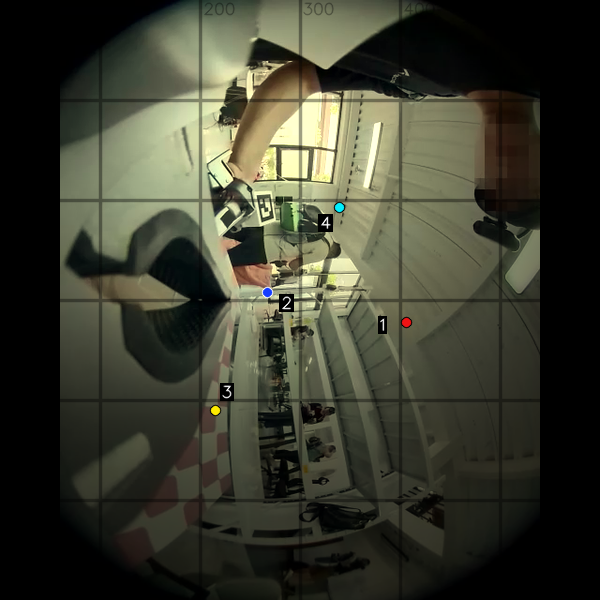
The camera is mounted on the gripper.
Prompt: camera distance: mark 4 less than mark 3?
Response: No.

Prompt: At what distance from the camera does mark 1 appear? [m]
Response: 1.96 meters.

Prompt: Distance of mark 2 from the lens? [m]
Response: 1.42 meters.

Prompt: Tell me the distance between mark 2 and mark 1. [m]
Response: 2.16 meters.

